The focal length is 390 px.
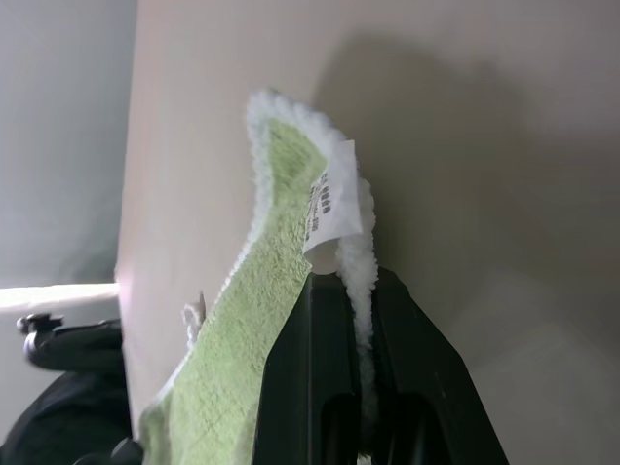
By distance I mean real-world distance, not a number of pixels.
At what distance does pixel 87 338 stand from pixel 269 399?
944 millimetres

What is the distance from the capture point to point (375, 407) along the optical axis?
0.07 m

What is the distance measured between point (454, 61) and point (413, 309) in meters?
0.06

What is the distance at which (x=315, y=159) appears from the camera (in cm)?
11.7

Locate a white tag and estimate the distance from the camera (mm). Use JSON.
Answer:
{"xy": [334, 208], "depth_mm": 84}

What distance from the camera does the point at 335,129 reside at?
0.333 feet

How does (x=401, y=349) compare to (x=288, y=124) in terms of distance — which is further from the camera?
(x=288, y=124)

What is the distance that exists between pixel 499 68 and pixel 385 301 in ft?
0.19

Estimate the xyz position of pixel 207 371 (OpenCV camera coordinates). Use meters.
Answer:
(-0.051, 0.069, 0.188)

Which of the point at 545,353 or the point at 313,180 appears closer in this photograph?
the point at 545,353

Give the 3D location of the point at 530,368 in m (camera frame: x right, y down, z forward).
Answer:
(0.048, 0.030, 0.084)

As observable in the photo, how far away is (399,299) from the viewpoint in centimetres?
7.1

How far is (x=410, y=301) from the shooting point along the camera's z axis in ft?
0.23

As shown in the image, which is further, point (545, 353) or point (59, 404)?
point (59, 404)

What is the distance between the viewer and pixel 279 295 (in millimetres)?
133

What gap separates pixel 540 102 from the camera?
0.263 ft

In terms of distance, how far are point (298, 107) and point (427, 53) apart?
0.04 meters

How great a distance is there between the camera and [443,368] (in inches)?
2.43
